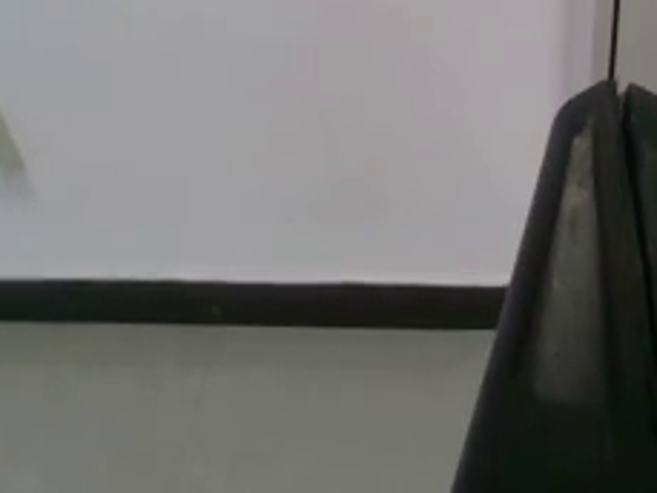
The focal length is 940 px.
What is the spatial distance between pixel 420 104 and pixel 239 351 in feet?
1.25

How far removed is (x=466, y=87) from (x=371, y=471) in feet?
1.34

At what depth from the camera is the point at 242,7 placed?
80.4cm

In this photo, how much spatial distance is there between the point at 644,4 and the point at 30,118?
66.4 centimetres

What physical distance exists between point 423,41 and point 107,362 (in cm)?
52.8

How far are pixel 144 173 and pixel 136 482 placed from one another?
12.24 inches

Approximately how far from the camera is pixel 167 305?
3.579ft

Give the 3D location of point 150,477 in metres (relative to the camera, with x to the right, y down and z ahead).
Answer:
(-0.171, 0.228, 1.012)

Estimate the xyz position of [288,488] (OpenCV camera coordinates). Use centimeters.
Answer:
(-3.5, 24.0, 98.2)

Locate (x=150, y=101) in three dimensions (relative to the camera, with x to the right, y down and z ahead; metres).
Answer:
(-0.159, -0.135, 0.895)

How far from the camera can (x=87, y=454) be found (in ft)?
3.41

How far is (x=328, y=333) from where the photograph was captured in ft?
3.53

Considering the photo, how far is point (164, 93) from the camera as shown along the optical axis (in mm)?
887

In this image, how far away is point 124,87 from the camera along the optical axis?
889 millimetres

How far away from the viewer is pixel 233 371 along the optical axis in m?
1.07

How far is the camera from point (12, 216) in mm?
1038

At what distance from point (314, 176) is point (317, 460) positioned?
11.54 inches

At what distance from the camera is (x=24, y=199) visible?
3.329 feet
